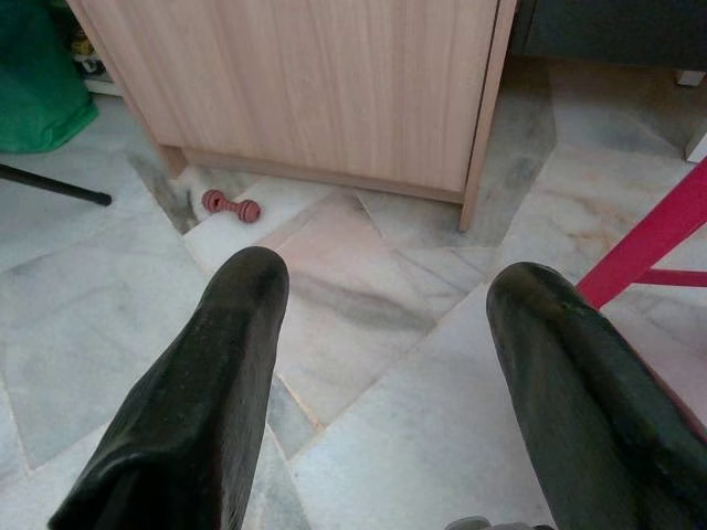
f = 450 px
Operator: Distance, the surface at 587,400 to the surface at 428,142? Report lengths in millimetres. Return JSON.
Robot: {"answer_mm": 594}
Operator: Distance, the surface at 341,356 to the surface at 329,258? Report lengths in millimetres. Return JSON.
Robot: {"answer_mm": 174}
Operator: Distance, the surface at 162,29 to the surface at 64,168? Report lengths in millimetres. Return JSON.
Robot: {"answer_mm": 488}
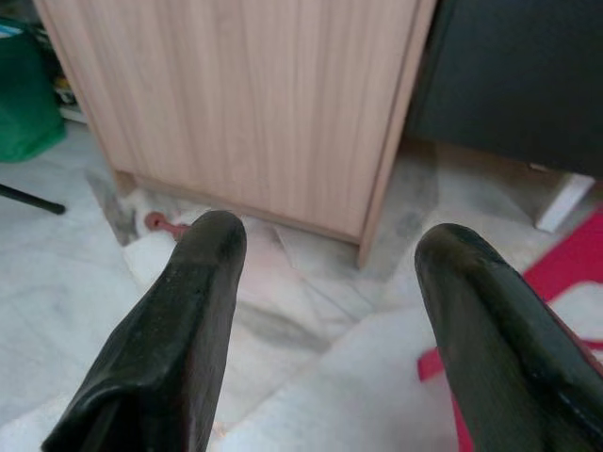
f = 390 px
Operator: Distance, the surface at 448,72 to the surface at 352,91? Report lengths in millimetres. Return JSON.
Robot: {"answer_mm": 205}
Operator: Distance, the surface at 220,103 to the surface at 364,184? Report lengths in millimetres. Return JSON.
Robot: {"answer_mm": 261}
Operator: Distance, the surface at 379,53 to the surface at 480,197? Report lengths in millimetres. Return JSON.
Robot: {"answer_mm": 610}
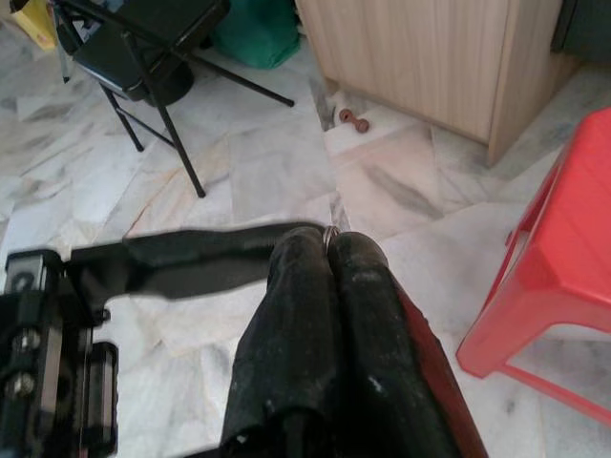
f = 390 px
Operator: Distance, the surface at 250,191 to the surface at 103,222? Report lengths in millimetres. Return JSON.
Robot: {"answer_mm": 568}
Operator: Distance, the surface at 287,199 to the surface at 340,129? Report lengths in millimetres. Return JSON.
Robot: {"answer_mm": 282}
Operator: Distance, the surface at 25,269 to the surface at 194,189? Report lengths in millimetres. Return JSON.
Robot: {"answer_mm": 1173}
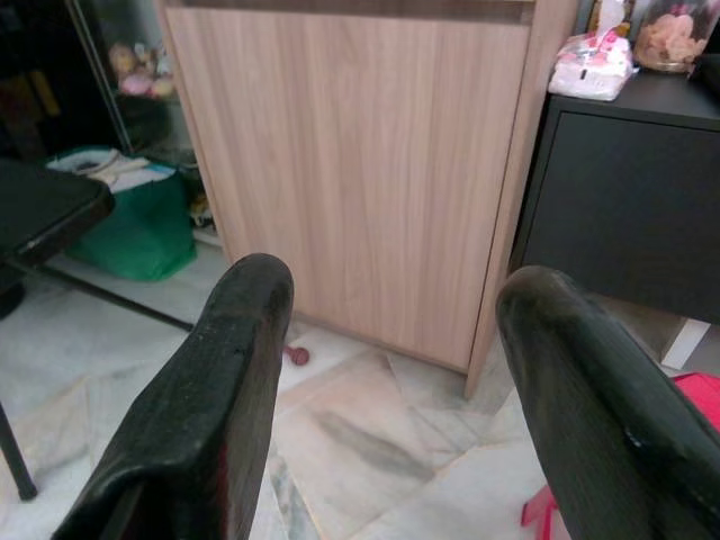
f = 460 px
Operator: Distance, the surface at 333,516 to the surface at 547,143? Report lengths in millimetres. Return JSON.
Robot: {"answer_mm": 714}
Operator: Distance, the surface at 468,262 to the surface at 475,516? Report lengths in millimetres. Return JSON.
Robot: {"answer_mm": 434}
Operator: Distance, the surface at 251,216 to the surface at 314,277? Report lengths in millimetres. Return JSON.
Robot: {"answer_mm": 173}
